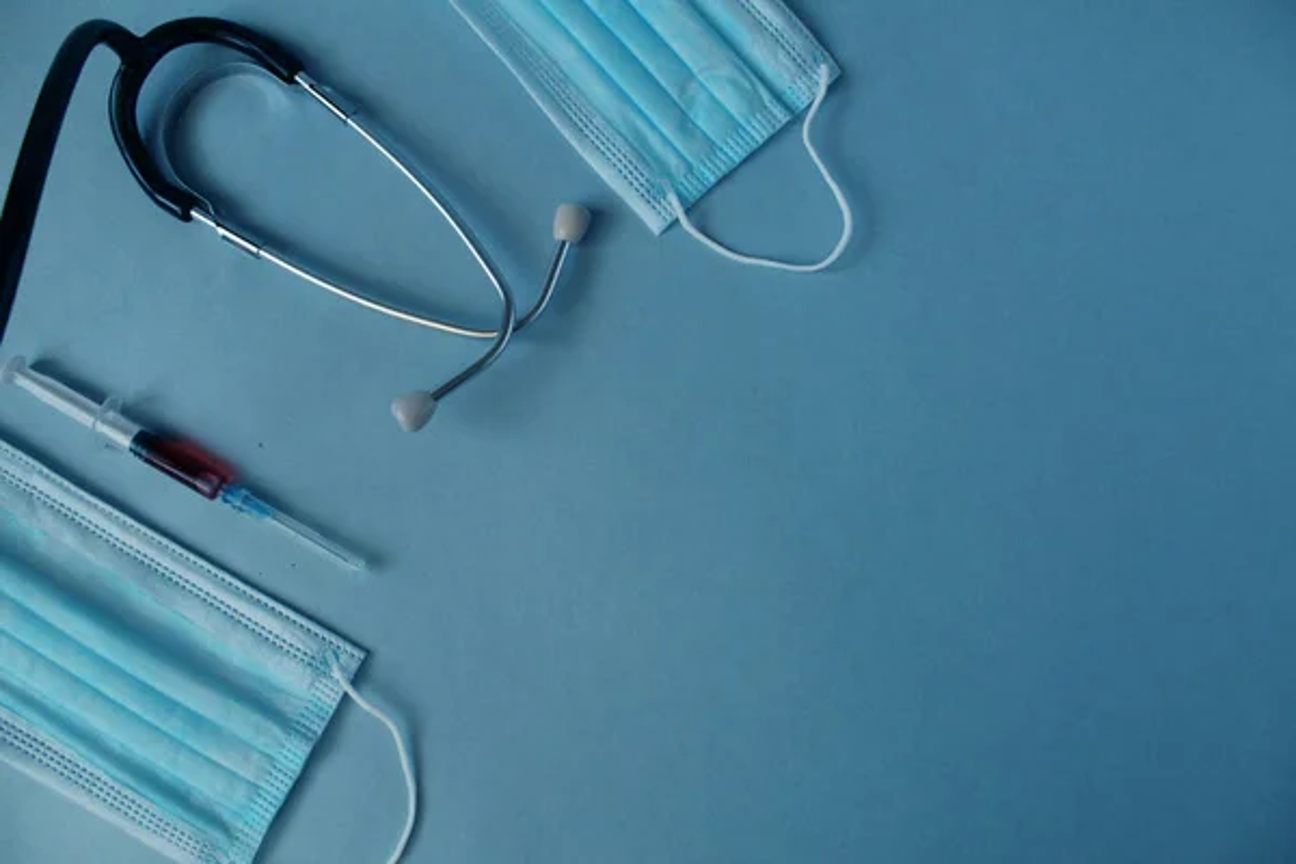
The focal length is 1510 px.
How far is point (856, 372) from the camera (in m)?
0.597
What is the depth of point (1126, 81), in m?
0.610
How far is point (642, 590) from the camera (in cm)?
58.8
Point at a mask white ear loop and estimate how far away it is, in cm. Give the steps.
Position in the image: (826, 178)
Opposite edges: (735, 260), (830, 72)
Size in the image = sqrt((830 - 735)**2 + (260 - 72)**2) = 211 px
True size ~ 8.4 cm
Depth = focal length * true size / size in the image = 1510 * 8.4 / 211 = 60.1 cm
